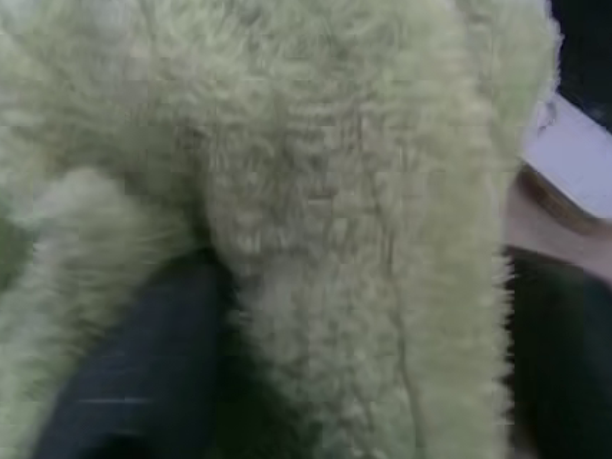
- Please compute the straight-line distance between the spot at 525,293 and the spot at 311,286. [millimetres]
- Approximately 35 millimetres
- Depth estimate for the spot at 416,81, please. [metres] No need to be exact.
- Approximately 0.07 metres
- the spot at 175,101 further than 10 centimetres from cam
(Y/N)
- N
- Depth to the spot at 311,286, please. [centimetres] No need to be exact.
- Approximately 7 centimetres
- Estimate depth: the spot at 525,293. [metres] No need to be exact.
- Approximately 0.09 metres
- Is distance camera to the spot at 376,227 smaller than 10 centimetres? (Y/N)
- Y
